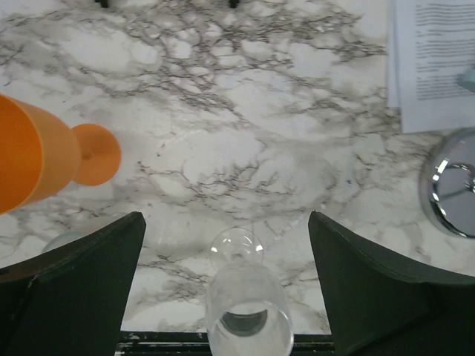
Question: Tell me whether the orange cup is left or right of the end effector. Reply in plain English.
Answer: Aligning the TCP with the orange cup requires a shift to the left.

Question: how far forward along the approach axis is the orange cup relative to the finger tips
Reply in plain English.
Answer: Depth-wise, along the approach, the orange cup lies in front of the fingers by 6 cm.

